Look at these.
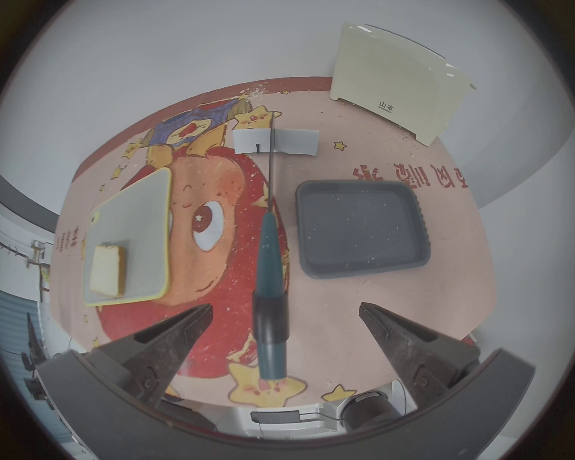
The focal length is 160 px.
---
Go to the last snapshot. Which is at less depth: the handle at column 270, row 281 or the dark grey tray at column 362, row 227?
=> the handle
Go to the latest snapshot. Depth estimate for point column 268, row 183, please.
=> about 0.185 m
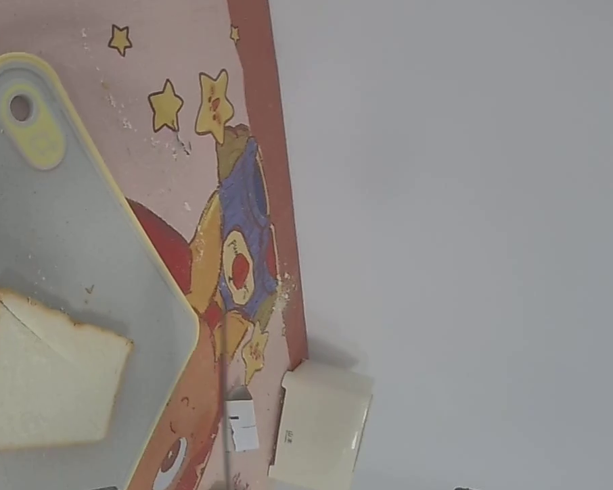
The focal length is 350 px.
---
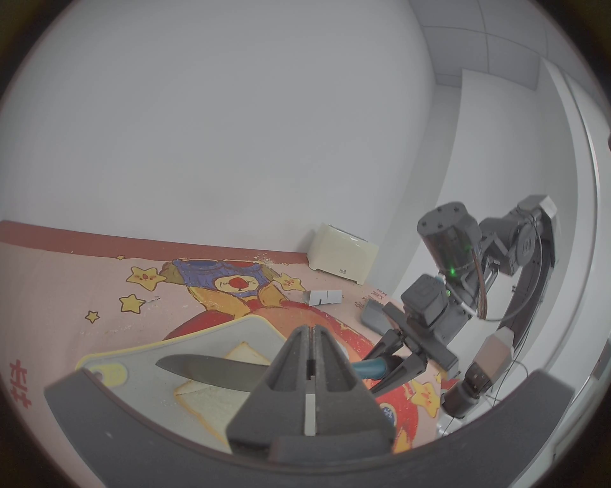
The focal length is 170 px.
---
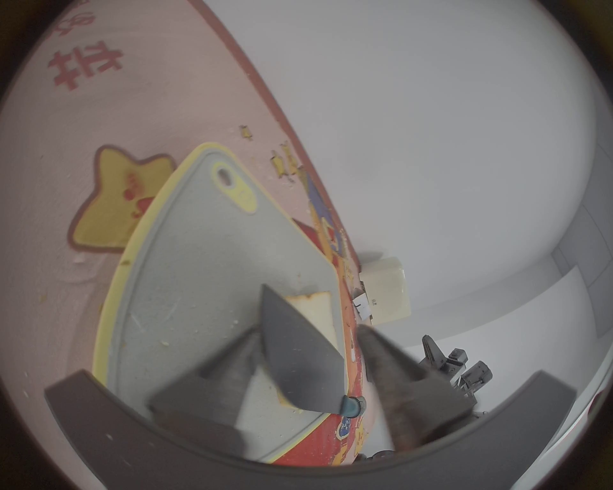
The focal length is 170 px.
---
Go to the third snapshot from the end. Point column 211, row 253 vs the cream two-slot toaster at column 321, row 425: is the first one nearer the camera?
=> yes
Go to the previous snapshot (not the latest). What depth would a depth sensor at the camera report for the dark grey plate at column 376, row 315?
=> about 0.389 m
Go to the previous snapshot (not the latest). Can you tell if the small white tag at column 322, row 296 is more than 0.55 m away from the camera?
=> no
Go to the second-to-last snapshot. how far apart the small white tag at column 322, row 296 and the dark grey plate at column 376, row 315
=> about 0.160 m
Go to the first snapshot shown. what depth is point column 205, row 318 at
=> about 0.083 m
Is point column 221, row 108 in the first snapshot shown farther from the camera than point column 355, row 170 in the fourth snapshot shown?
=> no
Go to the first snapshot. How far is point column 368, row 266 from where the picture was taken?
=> about 0.146 m
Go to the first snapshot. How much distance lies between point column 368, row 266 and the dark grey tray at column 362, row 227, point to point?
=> about 0.044 m
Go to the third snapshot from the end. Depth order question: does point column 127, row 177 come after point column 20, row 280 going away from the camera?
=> yes
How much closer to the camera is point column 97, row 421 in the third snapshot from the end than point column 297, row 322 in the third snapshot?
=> 0.100 m
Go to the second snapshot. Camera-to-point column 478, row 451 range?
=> about 0.779 m
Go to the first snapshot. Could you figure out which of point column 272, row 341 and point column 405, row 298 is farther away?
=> point column 405, row 298
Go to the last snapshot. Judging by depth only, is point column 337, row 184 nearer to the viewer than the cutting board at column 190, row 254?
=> no
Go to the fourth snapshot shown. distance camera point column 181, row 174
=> about 0.070 m
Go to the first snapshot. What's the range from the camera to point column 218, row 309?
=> about 0.143 m
